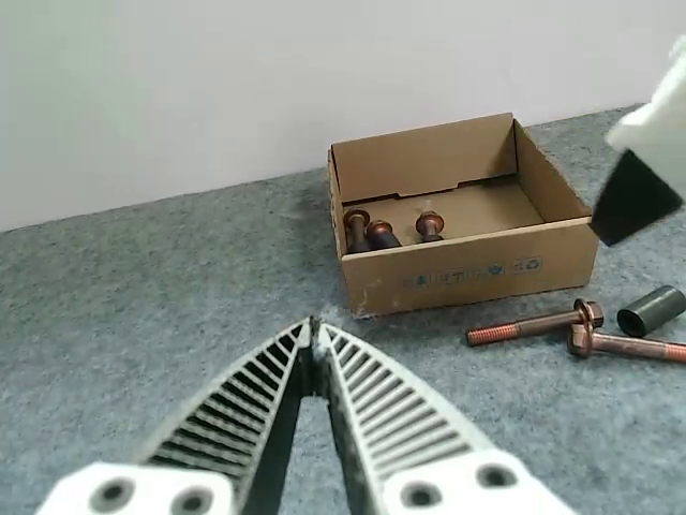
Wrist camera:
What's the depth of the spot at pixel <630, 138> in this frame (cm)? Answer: Depth: 14.8cm.
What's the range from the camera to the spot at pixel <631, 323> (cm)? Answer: The depth is 27.1cm.
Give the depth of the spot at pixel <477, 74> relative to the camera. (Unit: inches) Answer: The camera is 17.8in from the spot at pixel <477, 74>.
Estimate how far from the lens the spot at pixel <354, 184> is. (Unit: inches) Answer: The camera is 16.1in from the spot at pixel <354, 184>.
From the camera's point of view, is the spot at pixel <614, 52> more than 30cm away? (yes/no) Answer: yes
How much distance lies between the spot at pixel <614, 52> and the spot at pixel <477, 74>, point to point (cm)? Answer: 13.4cm
